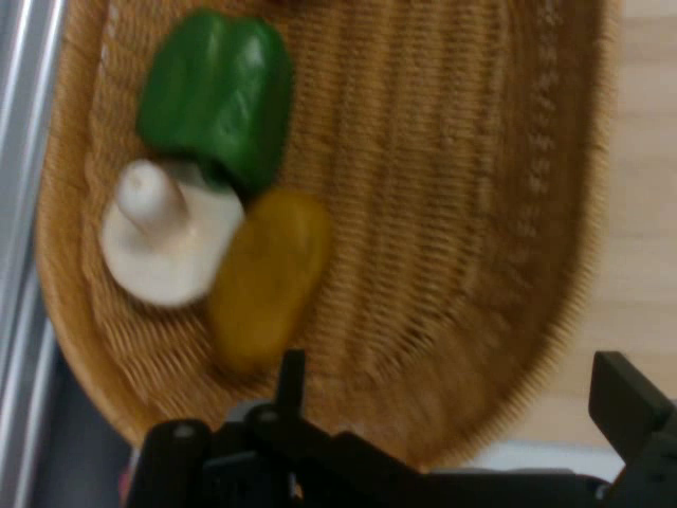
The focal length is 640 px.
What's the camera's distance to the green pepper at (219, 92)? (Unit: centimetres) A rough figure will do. About 31 centimetres.
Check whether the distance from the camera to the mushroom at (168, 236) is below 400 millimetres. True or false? true
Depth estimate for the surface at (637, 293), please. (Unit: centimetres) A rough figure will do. Roughly 32 centimetres.
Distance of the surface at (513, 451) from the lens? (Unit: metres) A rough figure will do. 0.32 metres, roughly.
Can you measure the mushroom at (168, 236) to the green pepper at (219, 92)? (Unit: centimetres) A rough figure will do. Around 7 centimetres, point to point.
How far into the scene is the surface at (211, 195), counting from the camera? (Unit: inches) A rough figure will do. The surface at (211, 195) sits about 13 inches away.
